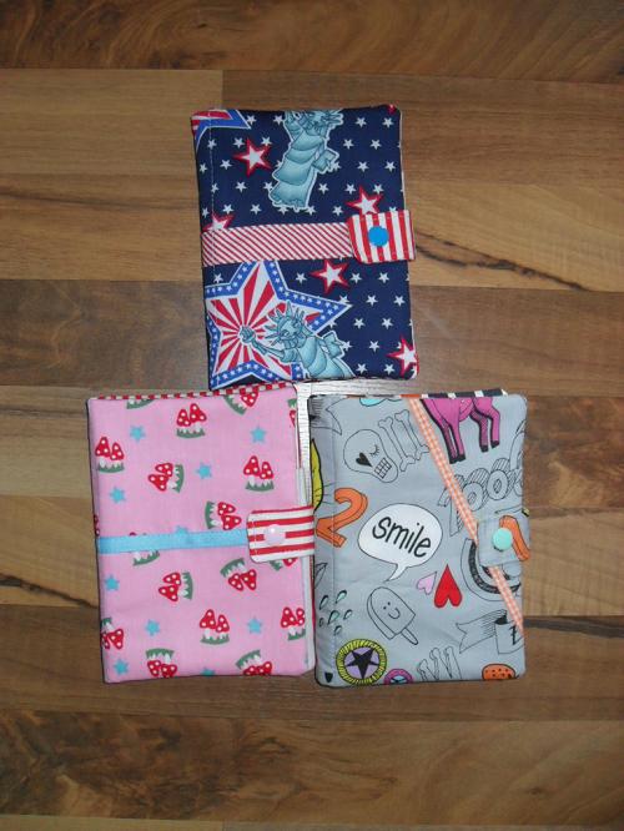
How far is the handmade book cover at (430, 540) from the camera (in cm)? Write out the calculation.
Opposite edges: (424, 395), (424, 682)
Physical span ≈ 17.0 cm
Apparent span = 682 - 395 = 287 px
Focal length ≈ 840 px
Distance = focal length * physical span / apparent span = 840 * 17.0 / 287 = 49.8 cm
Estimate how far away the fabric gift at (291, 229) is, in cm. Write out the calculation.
Opposite edges: (310, 109), (310, 381)
Physical span ≈ 16.0 cm
Apparent span = 381 - 109 = 272 px
Distance = focal length * physical span / apparent span = 840 * 16.0 / 272 = 49.4 cm
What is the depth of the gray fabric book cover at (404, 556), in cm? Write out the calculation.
Opposite edges: (418, 398), (418, 683)
Physical span ≈ 16.8 cm
Apparent span = 683 - 398 = 285 px
Distance = focal length * physical span / apparent span = 840 * 16.8 / 285 = 49.5 cm
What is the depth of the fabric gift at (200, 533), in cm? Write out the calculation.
Opposite edges: (200, 394), (200, 676)
Physical span ≈ 16.6 cm
Apparent span = 676 - 394 = 282 px
Distance = focal length * physical span / apparent span = 840 * 16.6 / 282 = 49.4 cm
